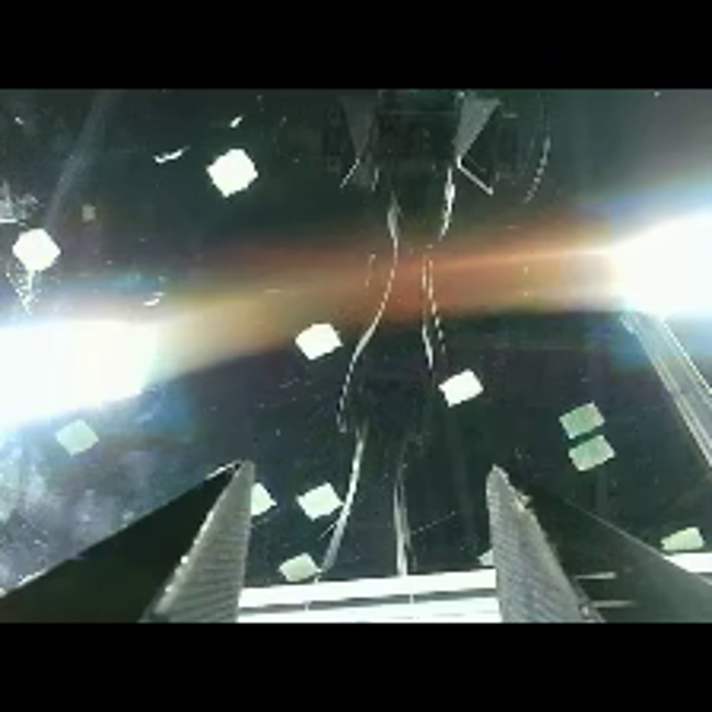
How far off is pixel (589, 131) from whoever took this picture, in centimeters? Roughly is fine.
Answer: 27 centimeters
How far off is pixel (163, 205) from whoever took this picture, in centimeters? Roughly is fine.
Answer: 29 centimeters
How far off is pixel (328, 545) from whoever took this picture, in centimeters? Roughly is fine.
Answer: 38 centimeters
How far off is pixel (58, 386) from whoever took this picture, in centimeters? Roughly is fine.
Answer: 34 centimeters
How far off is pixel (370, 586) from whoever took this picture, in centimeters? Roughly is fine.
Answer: 39 centimeters
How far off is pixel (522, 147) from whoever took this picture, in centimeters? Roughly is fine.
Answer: 27 centimeters
